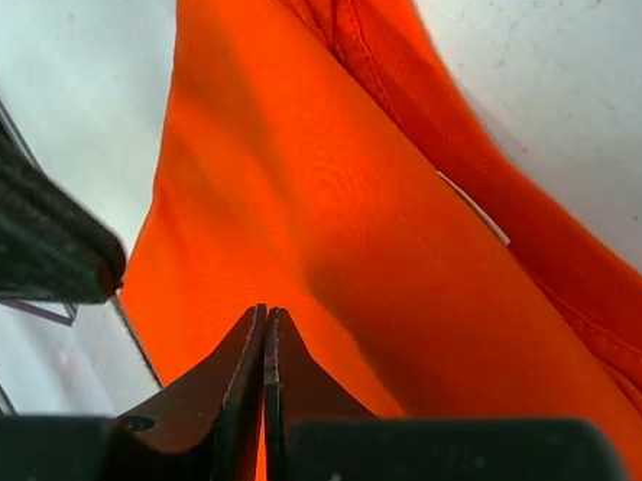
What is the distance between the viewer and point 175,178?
237 mm

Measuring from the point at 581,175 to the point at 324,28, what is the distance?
88 mm

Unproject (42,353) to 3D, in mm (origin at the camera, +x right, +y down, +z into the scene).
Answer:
(-283, 115, 557)

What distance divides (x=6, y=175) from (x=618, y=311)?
0.152 metres

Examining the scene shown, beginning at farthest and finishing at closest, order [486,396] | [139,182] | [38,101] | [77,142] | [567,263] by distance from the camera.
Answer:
[38,101], [77,142], [139,182], [567,263], [486,396]

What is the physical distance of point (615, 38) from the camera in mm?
132

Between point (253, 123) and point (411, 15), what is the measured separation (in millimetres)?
55

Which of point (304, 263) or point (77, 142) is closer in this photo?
point (304, 263)

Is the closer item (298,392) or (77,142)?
(298,392)

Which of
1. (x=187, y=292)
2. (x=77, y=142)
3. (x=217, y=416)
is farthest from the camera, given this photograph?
(x=77, y=142)

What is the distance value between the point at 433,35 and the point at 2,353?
2.347 ft

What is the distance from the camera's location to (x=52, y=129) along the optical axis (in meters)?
0.375

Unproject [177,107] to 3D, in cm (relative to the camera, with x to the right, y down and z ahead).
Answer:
(-5.4, -5.0, 21.2)

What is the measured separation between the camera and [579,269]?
0.488 feet

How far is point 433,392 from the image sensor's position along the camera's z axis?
135 millimetres

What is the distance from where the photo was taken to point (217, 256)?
232mm

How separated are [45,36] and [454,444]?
388mm

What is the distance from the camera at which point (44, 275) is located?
0.434ft

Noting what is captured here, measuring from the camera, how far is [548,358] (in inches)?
4.94

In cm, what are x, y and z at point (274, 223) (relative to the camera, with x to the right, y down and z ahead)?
(-1.5, -0.5, 18.1)

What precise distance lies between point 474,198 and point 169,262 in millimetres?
153

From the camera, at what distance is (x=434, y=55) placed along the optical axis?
16.4 cm

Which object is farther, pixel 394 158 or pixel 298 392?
pixel 394 158
